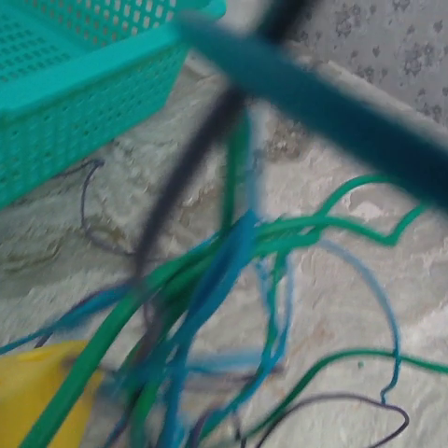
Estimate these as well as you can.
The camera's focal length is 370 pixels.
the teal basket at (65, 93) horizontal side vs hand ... left
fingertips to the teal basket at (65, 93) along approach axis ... 11.9 cm
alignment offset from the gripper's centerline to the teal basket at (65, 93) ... left: 10.6 cm, up: 5.3 cm
